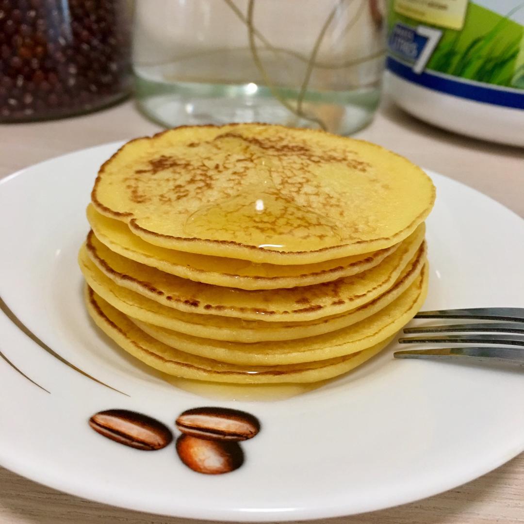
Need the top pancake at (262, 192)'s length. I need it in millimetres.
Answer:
113
